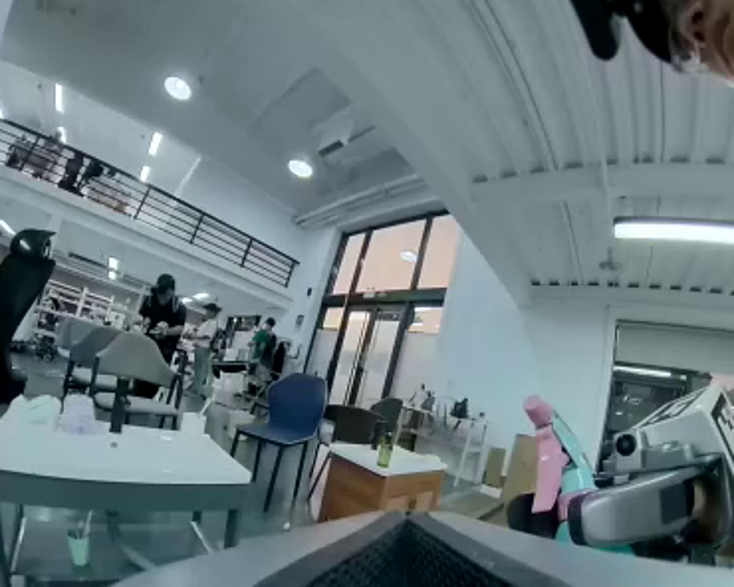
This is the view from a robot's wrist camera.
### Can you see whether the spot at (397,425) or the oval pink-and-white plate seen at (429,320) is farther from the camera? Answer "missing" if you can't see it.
missing

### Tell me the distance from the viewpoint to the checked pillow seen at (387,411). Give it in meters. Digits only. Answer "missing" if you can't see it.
missing

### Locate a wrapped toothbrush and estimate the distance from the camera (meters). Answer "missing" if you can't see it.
missing

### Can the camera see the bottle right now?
Yes.

